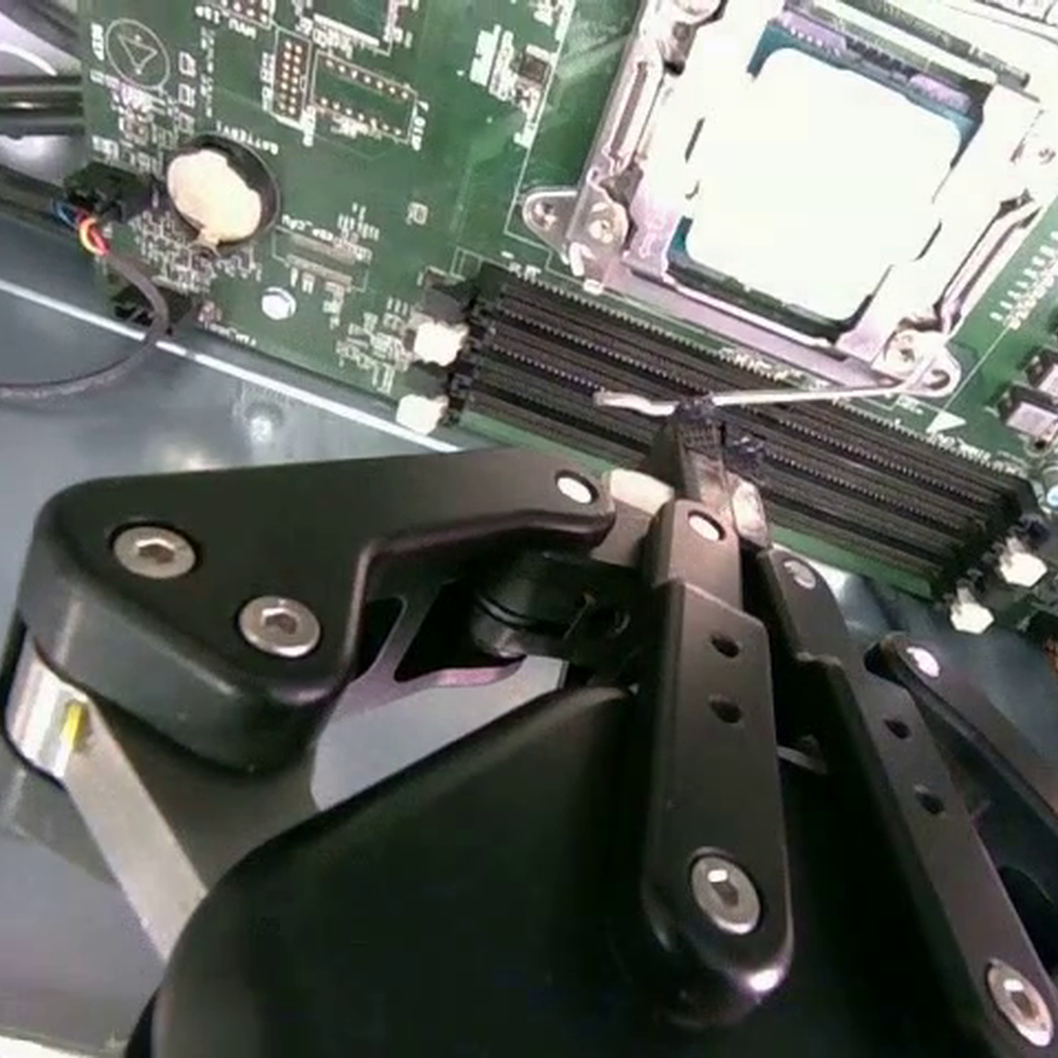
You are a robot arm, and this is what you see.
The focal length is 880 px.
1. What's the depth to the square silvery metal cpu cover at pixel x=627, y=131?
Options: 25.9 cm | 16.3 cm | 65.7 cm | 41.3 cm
16.3 cm
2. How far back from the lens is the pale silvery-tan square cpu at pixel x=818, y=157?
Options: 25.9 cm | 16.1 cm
16.1 cm
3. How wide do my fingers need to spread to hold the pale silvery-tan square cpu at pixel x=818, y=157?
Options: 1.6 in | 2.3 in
1.6 in
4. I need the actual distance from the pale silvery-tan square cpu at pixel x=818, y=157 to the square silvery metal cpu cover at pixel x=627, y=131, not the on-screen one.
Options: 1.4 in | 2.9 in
1.4 in
